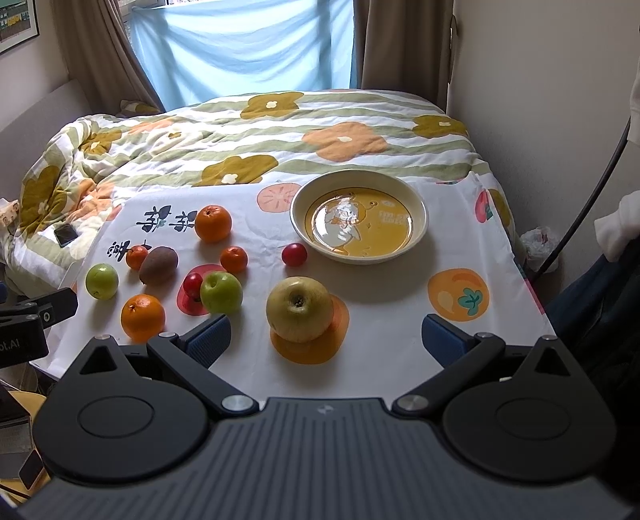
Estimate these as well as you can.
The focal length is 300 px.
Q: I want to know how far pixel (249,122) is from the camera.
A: 45.0 inches
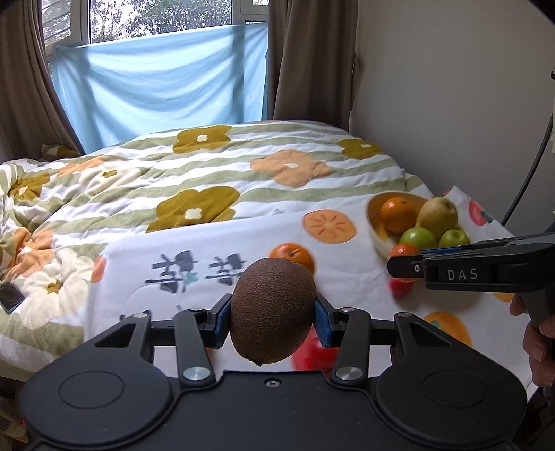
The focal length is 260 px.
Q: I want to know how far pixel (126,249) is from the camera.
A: 13.3 inches
